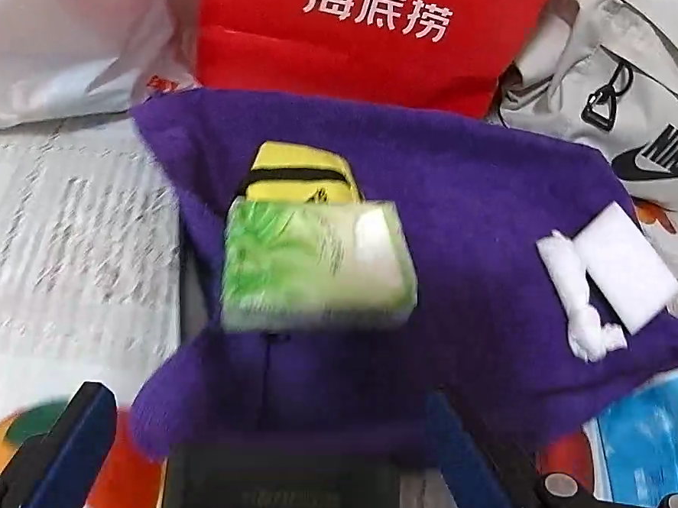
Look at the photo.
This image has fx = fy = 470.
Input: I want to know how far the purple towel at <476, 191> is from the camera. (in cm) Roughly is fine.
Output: Somewhere near 31 centimeters.
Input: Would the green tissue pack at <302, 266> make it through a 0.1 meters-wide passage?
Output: yes
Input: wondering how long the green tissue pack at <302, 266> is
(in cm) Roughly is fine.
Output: About 7 centimeters.
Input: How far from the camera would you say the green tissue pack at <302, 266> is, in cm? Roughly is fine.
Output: I'd say 18 centimeters.
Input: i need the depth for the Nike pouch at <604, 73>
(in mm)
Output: 291 millimeters.
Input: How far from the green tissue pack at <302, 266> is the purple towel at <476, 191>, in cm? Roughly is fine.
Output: About 20 centimeters apart.
